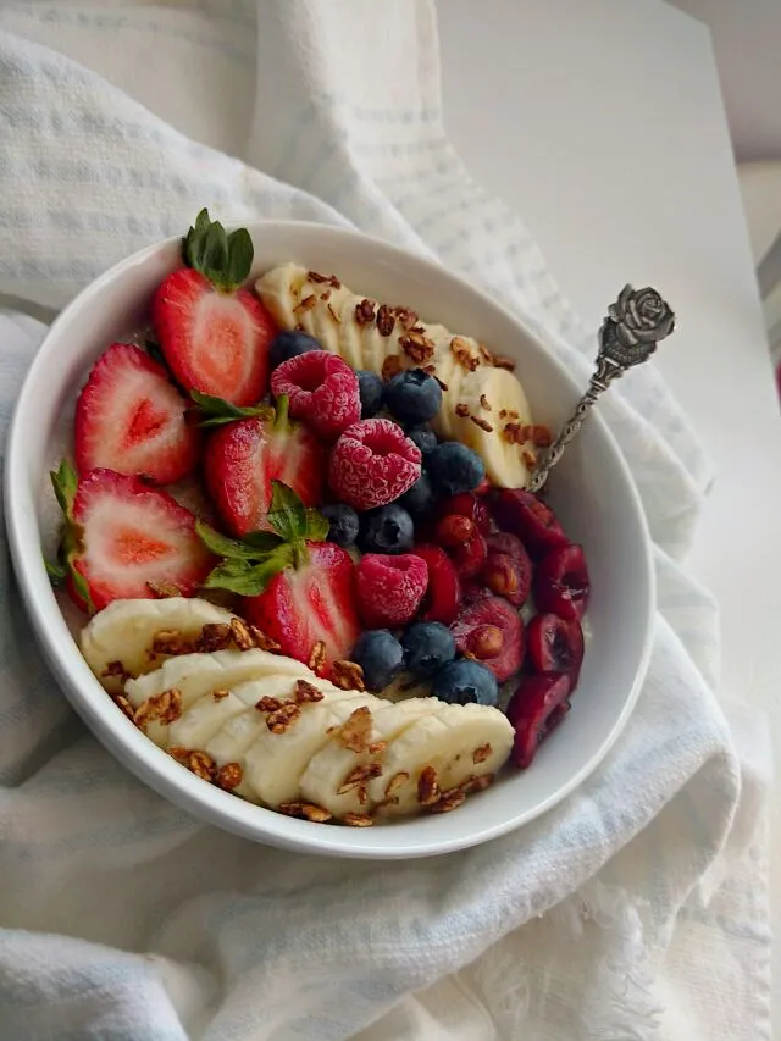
Width of the halved strawberry seen at [214, 317] please.
(a) 5.6 cm
(b) 3.0 cm
Answer: b
Find the real distance, not the image one, between the silver spoon seen at [614, 361] and the sliced banana seen at [140, 632].
(a) 32.9 cm
(b) 15.2 cm
(c) 7.0 cm
Answer: b
Determine the physical width of the strawberry with green stem seen at [293, 581].
(a) 3.0 cm
(b) 1.5 cm
Answer: a
How much length does the banana slice seen at [205, 680] have?
(a) 2.3 cm
(b) 4.1 cm
Answer: b
How long do you think the halved strawberry seen at [214, 317] is?
(a) 2.6 cm
(b) 5.2 cm
(c) 1.3 cm
(d) 10.4 cm
Answer: b
From where the camera stands, is the halved strawberry seen at [214, 317] or the banana slice seen at [205, 680] closer?
(a) the banana slice
(b) the halved strawberry
Answer: a
